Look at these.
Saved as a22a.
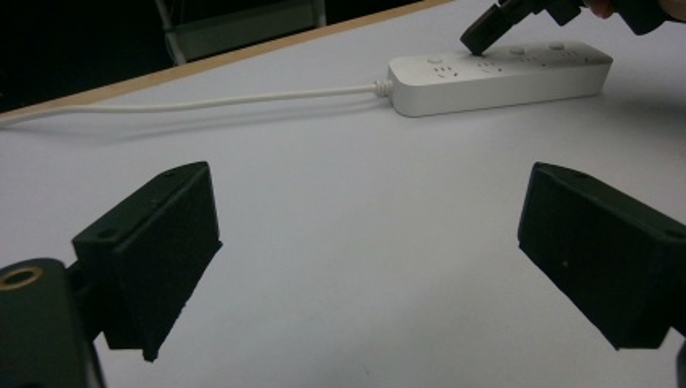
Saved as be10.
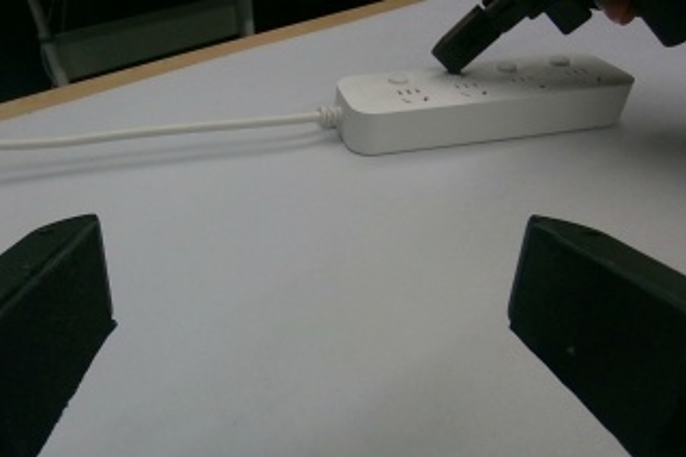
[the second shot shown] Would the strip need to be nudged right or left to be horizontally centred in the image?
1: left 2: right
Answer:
1
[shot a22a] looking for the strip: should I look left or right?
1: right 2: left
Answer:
1
